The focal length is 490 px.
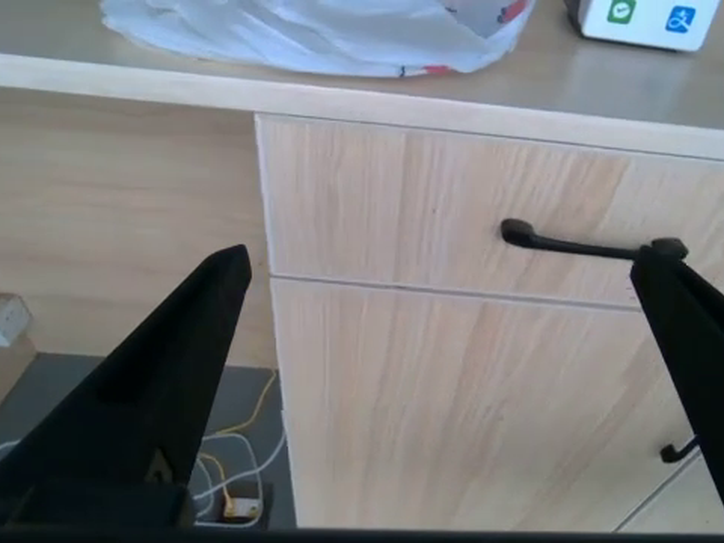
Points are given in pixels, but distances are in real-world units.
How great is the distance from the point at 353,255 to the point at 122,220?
79.7cm

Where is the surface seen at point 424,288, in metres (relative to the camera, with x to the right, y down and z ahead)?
(0.047, 0.012, 0.354)

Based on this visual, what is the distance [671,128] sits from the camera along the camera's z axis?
0.260 m

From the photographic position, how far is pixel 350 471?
572 mm

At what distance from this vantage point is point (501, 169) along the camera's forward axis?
11.14 inches

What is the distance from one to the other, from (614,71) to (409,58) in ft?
0.514

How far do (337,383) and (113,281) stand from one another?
815mm

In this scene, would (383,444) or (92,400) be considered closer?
(92,400)

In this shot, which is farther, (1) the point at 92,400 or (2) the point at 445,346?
(2) the point at 445,346

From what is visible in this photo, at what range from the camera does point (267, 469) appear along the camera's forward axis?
3.564 ft

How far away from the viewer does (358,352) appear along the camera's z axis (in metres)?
0.421

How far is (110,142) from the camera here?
2.901 feet

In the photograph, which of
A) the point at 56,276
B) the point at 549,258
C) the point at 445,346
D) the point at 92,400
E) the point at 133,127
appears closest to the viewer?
the point at 92,400

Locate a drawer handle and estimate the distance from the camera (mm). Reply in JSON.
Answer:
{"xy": [589, 246], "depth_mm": 303}

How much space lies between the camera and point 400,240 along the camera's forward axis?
32.7 cm

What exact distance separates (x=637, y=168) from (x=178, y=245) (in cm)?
91.1

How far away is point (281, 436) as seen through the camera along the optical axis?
1126mm

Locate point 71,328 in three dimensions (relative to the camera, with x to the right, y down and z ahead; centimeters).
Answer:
(-66.8, 13.2, 120.6)
